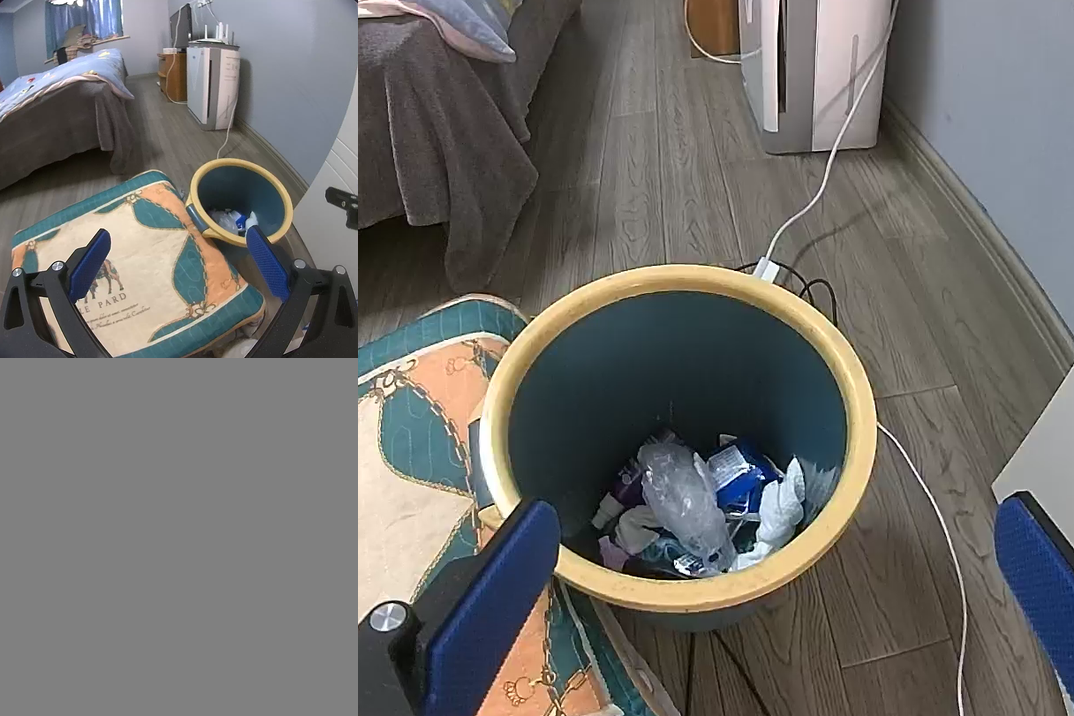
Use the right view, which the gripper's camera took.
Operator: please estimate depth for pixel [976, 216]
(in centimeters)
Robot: 77.5
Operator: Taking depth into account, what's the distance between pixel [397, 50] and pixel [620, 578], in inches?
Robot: 29.0
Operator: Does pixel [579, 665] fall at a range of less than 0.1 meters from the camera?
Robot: no
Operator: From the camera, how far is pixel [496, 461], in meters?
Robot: 0.314
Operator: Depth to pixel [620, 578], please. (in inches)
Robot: 10.7
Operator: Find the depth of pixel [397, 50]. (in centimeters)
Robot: 57.2
